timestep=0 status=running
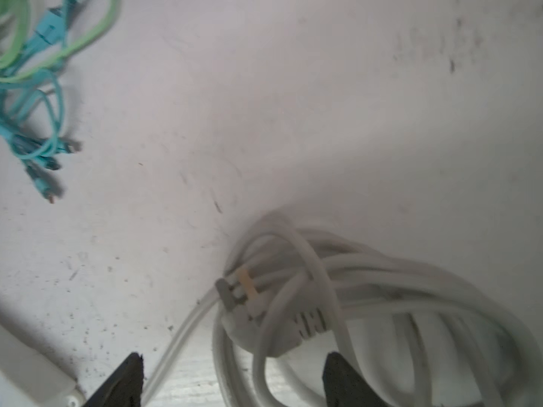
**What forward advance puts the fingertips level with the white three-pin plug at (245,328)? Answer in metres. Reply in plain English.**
0.027 m from the fingertips.

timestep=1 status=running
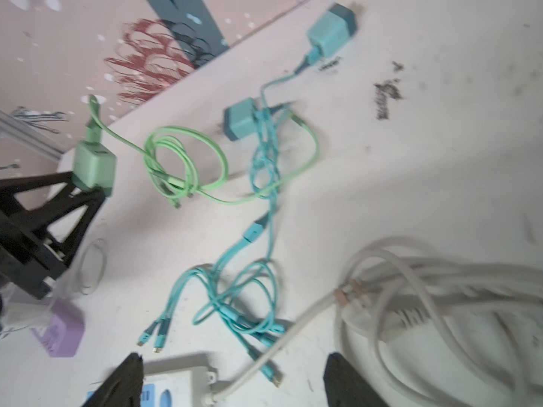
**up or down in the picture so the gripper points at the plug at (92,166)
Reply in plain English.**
Nudge it up.

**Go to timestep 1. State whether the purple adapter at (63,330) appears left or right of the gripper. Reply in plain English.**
Easy: left.

